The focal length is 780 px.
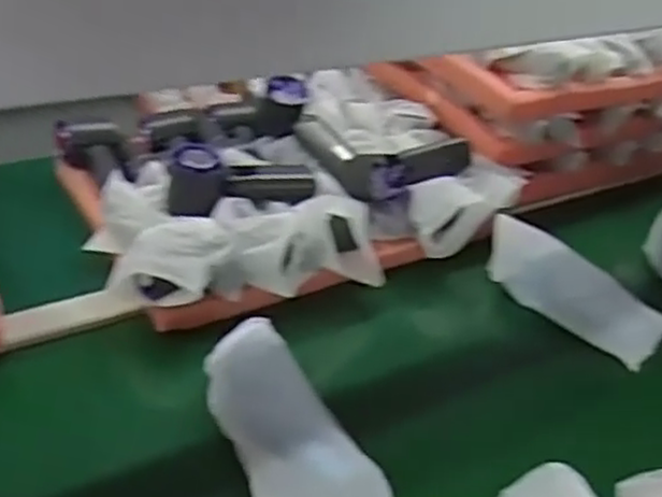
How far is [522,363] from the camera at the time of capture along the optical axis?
0.790 m

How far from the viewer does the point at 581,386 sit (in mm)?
756

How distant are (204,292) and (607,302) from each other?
410 mm

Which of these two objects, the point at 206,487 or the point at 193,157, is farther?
the point at 193,157

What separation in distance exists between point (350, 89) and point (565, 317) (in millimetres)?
473

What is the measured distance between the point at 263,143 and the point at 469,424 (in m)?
0.398

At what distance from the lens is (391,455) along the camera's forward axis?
0.745 m

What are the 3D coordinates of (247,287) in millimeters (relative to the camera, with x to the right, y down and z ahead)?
(-79, 37, 747)

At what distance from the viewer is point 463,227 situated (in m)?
0.849

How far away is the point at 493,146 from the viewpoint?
0.970m

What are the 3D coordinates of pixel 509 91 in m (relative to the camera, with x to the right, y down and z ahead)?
(0.216, -0.188, 0.931)

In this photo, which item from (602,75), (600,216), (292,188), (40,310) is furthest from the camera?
(600,216)

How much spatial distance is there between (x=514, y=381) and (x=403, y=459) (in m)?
0.138

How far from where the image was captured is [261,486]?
1.836 feet

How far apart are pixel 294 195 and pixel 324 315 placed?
159mm

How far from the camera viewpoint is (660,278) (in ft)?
2.871

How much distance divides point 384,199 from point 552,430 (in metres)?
0.293

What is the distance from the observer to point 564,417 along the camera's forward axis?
2.441 ft

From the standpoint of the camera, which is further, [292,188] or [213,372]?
[292,188]

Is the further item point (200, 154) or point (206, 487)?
point (200, 154)

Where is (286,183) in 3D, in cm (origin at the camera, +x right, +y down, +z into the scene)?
(-4.7, -6.8, 82.2)

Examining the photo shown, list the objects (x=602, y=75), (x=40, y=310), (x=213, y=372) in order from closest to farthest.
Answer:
(x=213, y=372), (x=40, y=310), (x=602, y=75)

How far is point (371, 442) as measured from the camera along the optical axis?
0.752m
